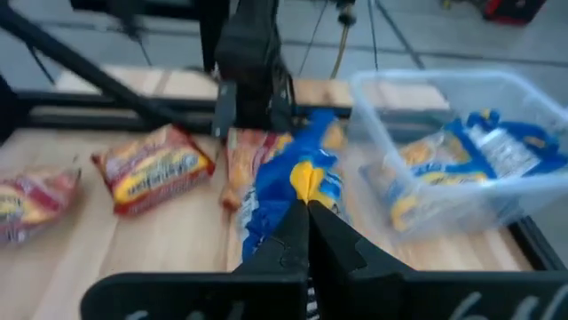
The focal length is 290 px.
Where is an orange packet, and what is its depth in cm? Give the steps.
Location: (154, 167)
Edges: (108, 187), (199, 148)
Span in pixels = √((199 − 108)² + (187 − 148)²) = 99 px
Physical span ≈ 12.2 cm
Distance from the camera = focal length × physical span ÷ span in pixels = 290 × 12.2 ÷ 99 = 35.7 cm
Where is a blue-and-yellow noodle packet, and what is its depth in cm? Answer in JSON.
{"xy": [298, 176], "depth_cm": 11.3}
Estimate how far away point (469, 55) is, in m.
2.644
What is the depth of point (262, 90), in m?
0.414
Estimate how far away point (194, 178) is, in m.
0.385
